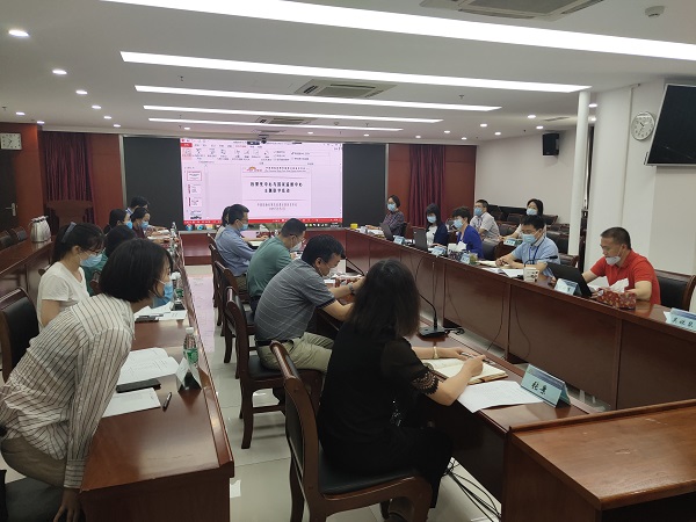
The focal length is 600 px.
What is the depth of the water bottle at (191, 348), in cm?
249.3
